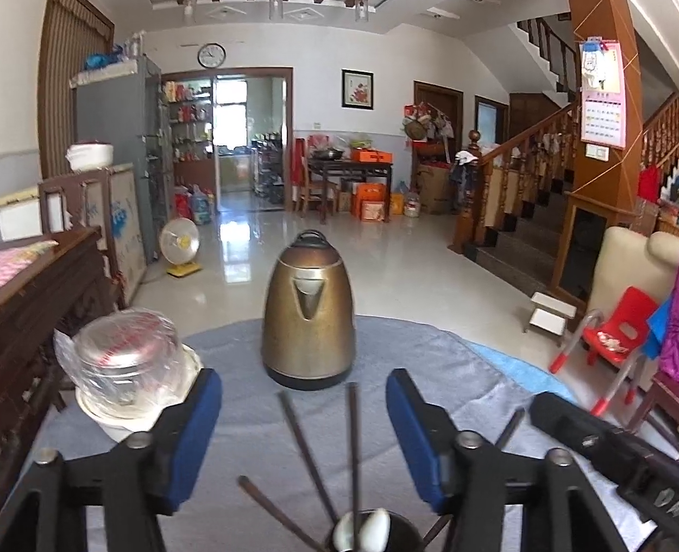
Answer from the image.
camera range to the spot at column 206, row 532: 25.5 centimeters.
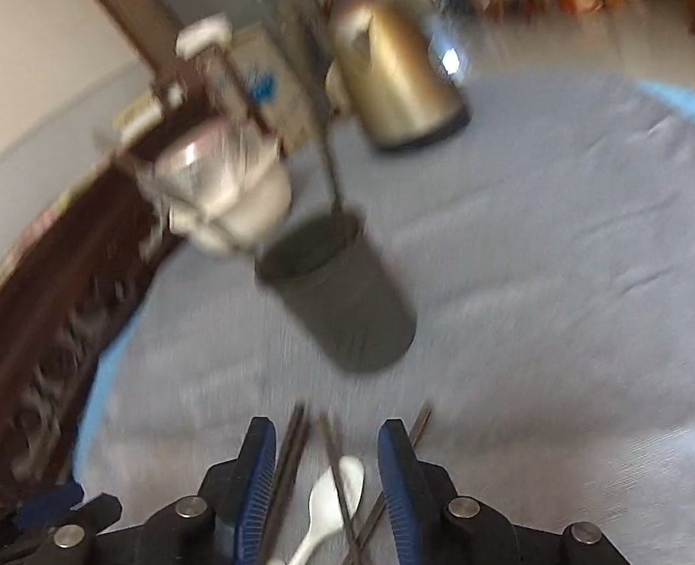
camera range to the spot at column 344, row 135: 67.7 centimeters.
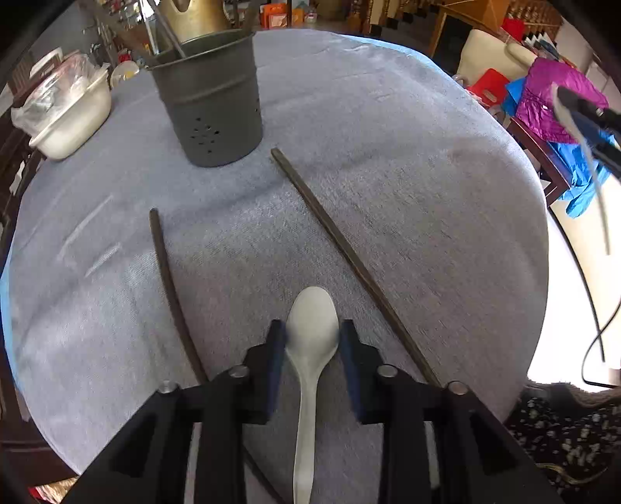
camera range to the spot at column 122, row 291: 11.8 centimeters.
